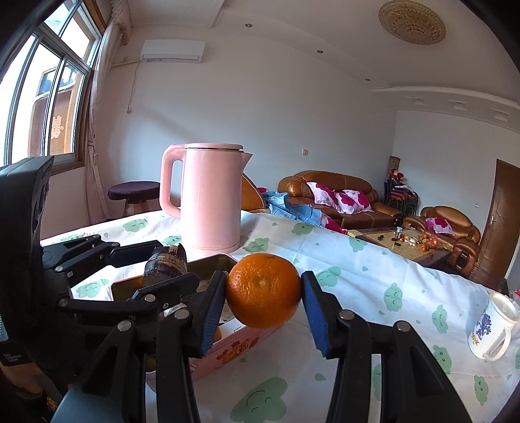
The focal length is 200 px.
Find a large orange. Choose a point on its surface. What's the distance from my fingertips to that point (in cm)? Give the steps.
Where the fingertips would meet: pixel (264, 279), depth ≈ 12.9 cm
Large orange: pixel (264, 285), depth ≈ 10.3 cm
Ahead = object depth − fingertip depth = 10.3 − 12.9 = -2.6 cm
Right of the fingertips ≈ 0.0 cm
Down from the fingertips ≈ -0.4 cm
Straight-line distance = √(ahead² + right² + down²) = √((-2.6)² + 0.0² + (-0.4)²) = 2.6 cm
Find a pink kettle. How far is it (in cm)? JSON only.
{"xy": [208, 213], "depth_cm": 38.3}
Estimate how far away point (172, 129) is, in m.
2.029
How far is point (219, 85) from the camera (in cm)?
203.7
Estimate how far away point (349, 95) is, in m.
2.794
